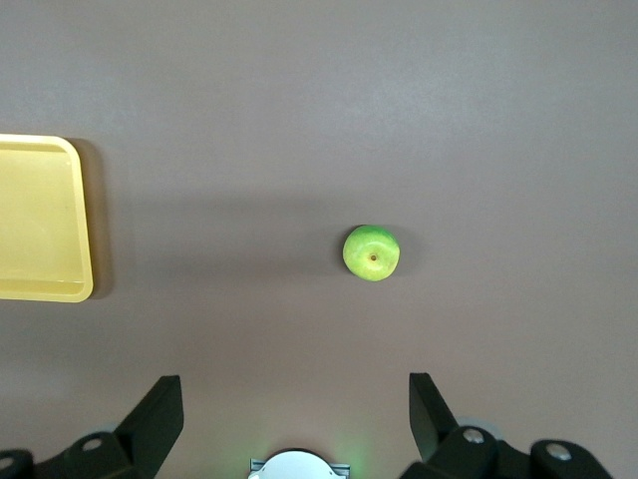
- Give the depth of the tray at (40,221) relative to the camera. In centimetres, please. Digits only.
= 62.3
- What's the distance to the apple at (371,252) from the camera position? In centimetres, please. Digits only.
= 55.1
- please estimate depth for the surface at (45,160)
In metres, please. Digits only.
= 0.597
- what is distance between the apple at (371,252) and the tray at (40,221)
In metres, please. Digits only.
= 0.537
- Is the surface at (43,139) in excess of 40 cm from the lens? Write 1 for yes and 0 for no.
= 1
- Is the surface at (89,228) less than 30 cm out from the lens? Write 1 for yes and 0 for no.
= 0
